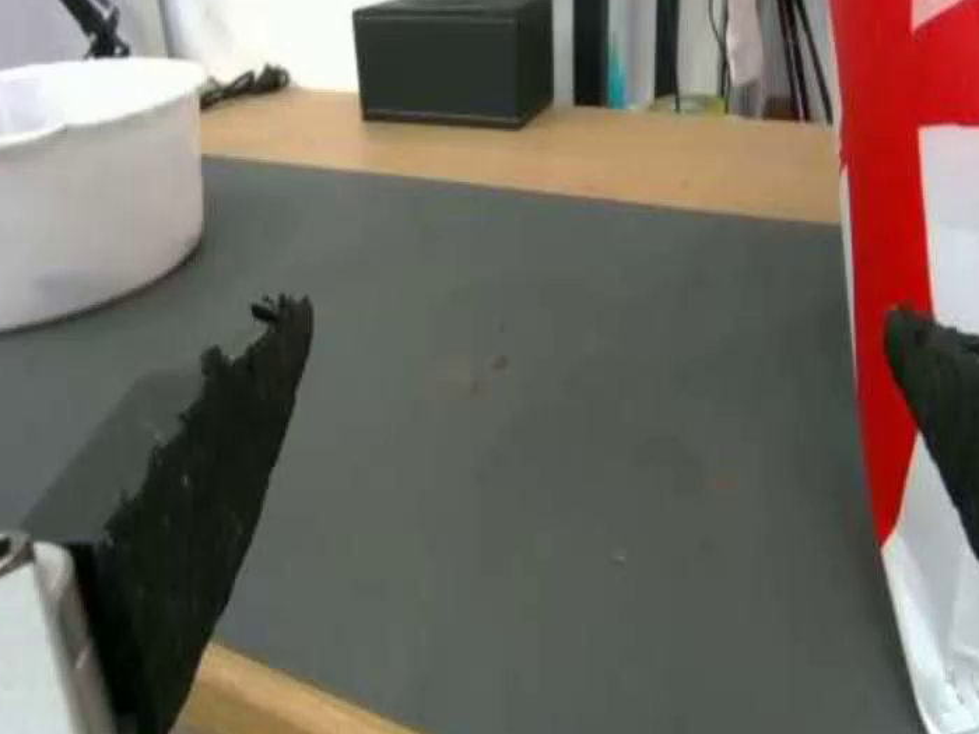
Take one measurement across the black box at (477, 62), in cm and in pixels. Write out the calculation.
Physical size ~ 22.5 cm
Edges: (357, 62), (551, 62)
Size in pixels = 551 - 357 = 194 px
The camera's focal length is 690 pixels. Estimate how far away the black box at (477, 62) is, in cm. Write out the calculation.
Distance = focal length * physical size / size in pixels = 690 * 22.5 / 194 = 80.0 cm
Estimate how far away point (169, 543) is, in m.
0.084
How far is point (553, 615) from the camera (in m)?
0.255
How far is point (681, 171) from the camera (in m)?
0.631
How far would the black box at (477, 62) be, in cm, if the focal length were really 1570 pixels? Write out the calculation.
Distance = focal length * physical size / size in pixels = 1570 * 22.5 / 194 = 182.1 cm
